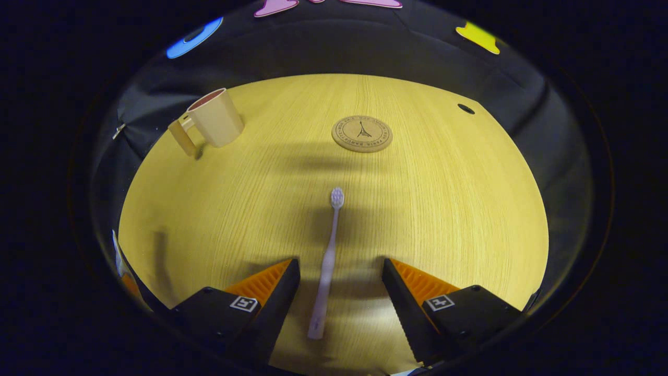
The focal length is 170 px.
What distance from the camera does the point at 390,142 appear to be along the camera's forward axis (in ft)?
0.711

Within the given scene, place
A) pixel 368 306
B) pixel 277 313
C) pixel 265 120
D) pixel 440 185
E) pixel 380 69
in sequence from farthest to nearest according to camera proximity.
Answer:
pixel 380 69 > pixel 265 120 > pixel 440 185 > pixel 368 306 > pixel 277 313

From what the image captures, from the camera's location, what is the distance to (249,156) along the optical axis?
0.214 m

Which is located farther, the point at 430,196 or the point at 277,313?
the point at 430,196

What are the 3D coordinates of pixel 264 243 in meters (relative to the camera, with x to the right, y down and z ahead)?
(-0.072, 0.059, 0.153)

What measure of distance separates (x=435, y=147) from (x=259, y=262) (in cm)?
28.7

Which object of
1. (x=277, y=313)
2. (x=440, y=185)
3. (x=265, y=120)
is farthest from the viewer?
(x=265, y=120)

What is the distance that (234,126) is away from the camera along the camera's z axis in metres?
0.222

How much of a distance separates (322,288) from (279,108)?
0.333m

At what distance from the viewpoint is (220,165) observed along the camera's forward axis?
20.9 cm

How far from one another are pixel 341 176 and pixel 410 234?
0.106 m

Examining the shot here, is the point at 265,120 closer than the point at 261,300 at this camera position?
No

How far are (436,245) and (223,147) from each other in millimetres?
342

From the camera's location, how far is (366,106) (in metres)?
0.267

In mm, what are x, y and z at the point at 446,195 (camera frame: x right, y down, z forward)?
(138, 4, 173)

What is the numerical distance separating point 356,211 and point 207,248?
184 mm

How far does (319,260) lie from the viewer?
144 mm

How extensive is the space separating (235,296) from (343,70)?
564 mm

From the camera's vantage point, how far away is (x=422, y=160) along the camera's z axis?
200 mm

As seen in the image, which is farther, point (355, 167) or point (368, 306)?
point (355, 167)

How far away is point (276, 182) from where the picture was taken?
0.190 m

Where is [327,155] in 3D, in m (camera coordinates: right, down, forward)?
(-0.008, -0.053, 0.208)

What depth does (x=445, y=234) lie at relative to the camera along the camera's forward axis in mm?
149
